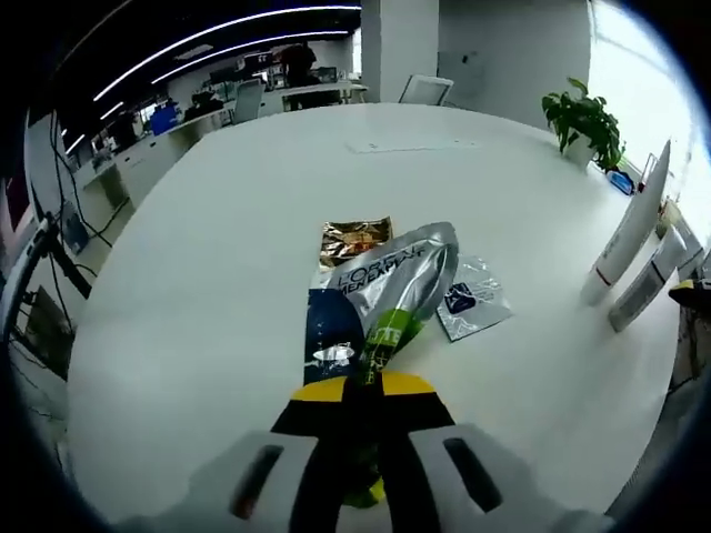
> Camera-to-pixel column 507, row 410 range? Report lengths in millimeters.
105 mm
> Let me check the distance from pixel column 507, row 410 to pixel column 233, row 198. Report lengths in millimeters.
362 mm
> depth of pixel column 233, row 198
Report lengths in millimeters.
274 mm
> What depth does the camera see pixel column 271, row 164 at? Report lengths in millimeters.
343 mm
